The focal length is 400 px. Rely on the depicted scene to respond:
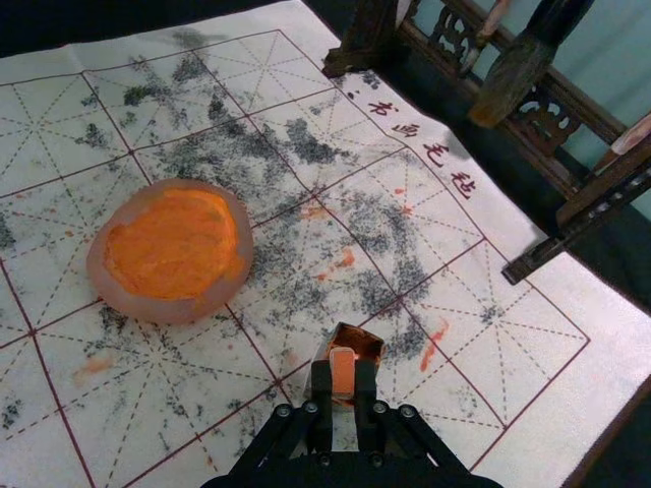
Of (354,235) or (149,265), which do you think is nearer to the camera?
(149,265)

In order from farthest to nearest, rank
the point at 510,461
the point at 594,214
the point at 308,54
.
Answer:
the point at 308,54
the point at 594,214
the point at 510,461

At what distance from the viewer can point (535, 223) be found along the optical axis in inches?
13.09

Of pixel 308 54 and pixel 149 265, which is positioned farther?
pixel 308 54

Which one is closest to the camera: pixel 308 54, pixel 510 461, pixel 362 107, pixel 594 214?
pixel 510 461

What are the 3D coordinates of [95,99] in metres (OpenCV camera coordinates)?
(-0.182, -0.116, 0.318)

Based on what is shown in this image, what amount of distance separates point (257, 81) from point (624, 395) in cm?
37.3

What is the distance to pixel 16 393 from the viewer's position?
20.4cm

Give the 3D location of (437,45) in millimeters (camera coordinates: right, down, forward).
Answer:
(96, -166, 332)

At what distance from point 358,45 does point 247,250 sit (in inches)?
9.48

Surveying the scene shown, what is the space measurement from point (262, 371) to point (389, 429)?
0.399 feet

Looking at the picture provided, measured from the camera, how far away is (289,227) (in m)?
0.290

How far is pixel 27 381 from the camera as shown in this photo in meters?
0.207

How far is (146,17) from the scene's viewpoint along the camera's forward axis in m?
0.386

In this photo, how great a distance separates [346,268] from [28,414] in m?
0.192

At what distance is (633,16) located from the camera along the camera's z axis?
0.319 meters

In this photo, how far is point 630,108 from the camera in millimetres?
345

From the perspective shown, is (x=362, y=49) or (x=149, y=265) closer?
(x=149, y=265)

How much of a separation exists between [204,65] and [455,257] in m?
0.279

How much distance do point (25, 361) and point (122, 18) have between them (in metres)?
0.325

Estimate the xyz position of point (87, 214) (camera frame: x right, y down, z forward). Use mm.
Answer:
(-156, -20, 264)

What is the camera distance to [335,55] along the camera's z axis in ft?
1.225

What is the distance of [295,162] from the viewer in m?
0.322
